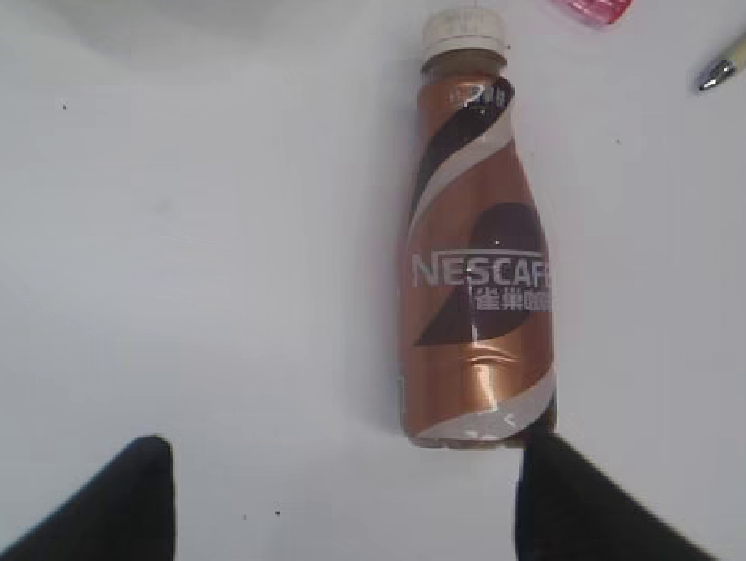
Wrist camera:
Q1. What is the longest measurement of the coffee bottle? Tell me briefly.
A1. My estimate is 16.1cm.

Q2. need width of the coffee bottle
Tell me briefly.
A2. Looks like 4.9cm.

